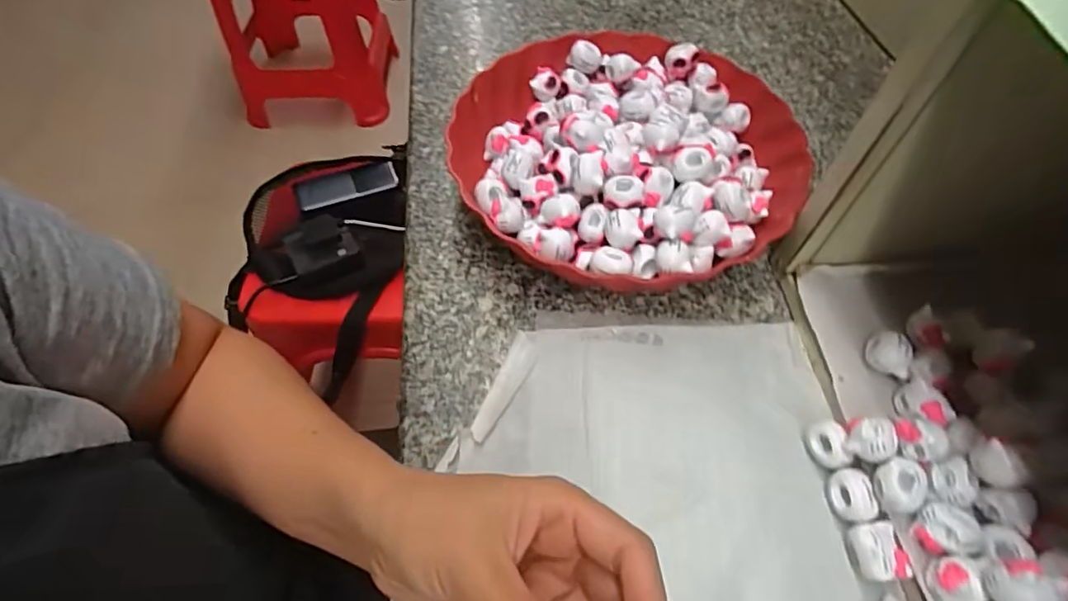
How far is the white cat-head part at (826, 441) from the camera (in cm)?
28.3
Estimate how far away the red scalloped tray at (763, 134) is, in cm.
37.8
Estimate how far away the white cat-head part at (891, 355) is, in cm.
29.3
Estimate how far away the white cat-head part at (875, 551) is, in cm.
25.6
